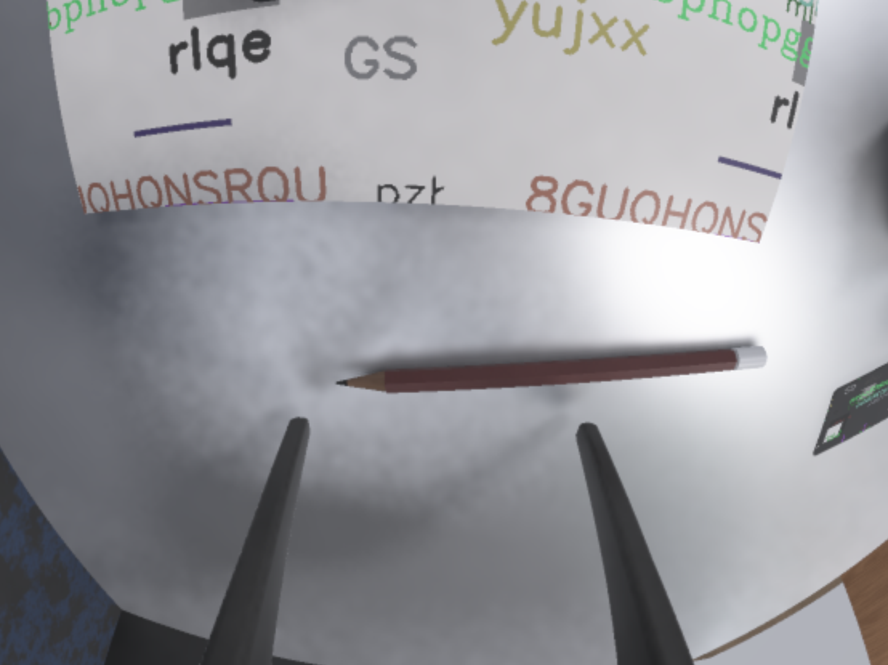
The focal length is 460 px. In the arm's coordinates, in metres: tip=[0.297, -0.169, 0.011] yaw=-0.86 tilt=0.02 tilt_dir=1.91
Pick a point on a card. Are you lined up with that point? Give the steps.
Card: pixel (874, 398)
Where the gripper would land: (445, 406)
Gap right in the image ~ 0.219 m
Gap up in the image ~ 0.003 m
Image right, in the arm's axes = (cos(yaw), sin(yaw)) = (cos(-0.86), sin(-0.86)) = (0.652, -0.758)
Image up, in the arm's axes = (-sin(yaw), cos(yaw)) = (0.758, 0.652)
Move = gap right * image right + gap up * image up = 0.219 * (0.652, -0.758) + 0.003 * (0.758, 0.652) = (0.145, -0.164) m
New position = tip + move = (0.297, -0.169) + (0.145, -0.164) = (0.442, -0.333) m
Length of the move = sqrt(0.145**2 + (-0.164)**2) = 0.219 m
Lined up (within 0.02 m)? 0.219 >= 0.02, so no
